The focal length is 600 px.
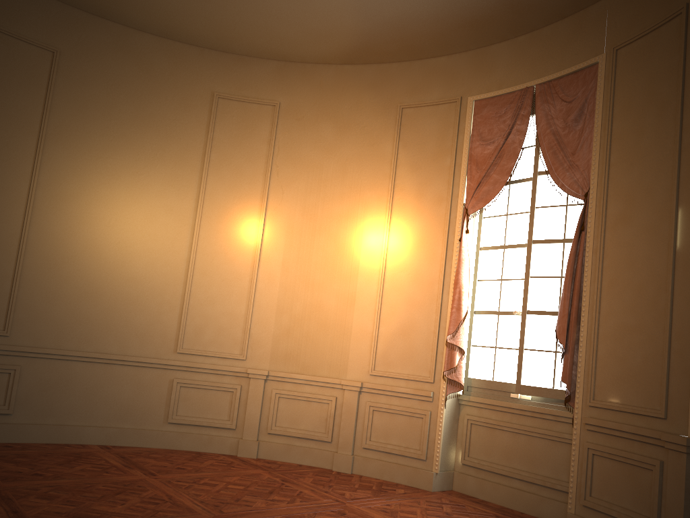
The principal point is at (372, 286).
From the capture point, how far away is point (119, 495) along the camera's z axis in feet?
13.8

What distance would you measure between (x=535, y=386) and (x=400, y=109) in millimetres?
3129

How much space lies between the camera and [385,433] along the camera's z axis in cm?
578

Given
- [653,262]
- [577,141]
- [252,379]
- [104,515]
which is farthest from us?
[252,379]

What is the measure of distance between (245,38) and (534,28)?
9.54 feet

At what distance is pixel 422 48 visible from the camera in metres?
6.01

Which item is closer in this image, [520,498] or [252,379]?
[520,498]

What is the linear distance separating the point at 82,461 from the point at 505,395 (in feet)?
12.1

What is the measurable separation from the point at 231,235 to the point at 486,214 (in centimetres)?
268

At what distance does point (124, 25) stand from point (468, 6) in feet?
11.7

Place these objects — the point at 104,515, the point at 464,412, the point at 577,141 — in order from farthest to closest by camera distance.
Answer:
the point at 464,412, the point at 577,141, the point at 104,515

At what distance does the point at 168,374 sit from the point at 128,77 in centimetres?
311

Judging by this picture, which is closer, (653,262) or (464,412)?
(653,262)

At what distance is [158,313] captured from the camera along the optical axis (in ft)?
20.2

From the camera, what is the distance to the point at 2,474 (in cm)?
440

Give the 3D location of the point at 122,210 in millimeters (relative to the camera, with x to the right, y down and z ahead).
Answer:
(-2551, -774, 6107)

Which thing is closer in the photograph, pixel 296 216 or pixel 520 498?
pixel 520 498

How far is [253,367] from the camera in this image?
20.4 feet

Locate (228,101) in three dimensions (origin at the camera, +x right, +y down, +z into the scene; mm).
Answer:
(-1565, -2012, 6502)

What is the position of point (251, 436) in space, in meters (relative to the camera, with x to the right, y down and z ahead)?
(-1.23, 1.52, 6.09)

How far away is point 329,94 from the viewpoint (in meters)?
6.51

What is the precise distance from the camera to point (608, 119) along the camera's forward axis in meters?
4.65

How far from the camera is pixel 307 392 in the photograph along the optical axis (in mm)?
6120
